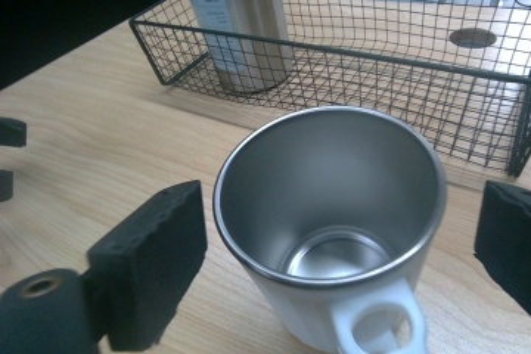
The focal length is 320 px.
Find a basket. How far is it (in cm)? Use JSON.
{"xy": [382, 70], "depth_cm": 34.6}
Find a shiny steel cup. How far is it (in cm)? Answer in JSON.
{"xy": [331, 188], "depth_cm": 17.5}
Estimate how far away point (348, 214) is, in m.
0.182
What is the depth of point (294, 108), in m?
0.321
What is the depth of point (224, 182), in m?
0.131
